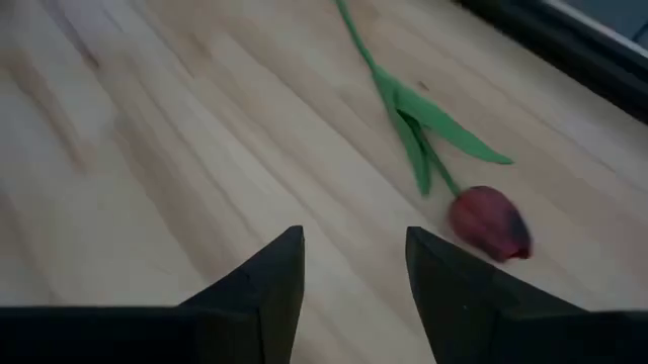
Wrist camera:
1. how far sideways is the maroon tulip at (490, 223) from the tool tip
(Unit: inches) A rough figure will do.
About 3 inches to the right.
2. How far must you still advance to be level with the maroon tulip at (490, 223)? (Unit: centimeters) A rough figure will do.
Close to 7 centimeters.
